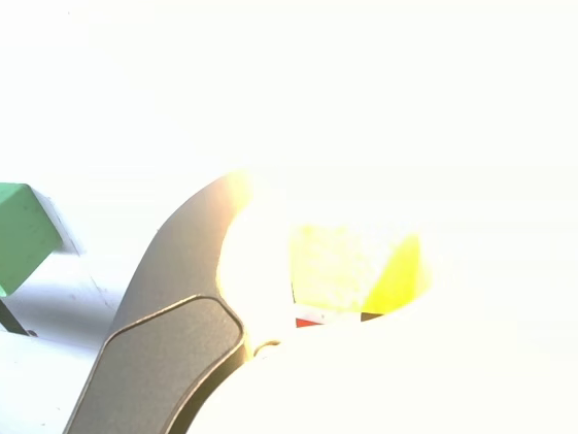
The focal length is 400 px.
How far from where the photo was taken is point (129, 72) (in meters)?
0.146

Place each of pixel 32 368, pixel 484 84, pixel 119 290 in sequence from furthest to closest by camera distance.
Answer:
pixel 32 368, pixel 119 290, pixel 484 84

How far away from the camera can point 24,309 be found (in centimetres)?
28.4

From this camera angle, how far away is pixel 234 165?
16.3cm

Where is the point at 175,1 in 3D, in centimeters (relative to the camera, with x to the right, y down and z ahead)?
(-3.7, -7.0, 12.6)

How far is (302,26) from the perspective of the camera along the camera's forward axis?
0.123 metres

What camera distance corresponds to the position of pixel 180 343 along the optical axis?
0.068m

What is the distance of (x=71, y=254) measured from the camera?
0.744 ft

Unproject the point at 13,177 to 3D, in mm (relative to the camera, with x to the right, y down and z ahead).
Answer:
(-138, -20, 197)

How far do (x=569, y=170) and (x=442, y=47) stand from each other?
61 mm

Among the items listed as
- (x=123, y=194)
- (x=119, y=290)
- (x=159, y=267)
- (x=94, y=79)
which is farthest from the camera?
(x=119, y=290)

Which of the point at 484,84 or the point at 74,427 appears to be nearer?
the point at 74,427

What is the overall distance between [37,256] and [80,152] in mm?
68

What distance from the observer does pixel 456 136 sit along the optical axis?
135 millimetres

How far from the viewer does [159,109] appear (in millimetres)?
154

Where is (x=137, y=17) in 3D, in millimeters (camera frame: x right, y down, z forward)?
(-51, -68, 132)

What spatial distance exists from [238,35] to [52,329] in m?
0.268

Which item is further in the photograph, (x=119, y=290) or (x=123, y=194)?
(x=119, y=290)

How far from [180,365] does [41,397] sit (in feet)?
1.409

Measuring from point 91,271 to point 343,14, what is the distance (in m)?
0.198

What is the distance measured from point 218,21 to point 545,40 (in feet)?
0.319

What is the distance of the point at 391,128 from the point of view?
0.138 meters

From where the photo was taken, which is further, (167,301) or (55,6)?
(55,6)
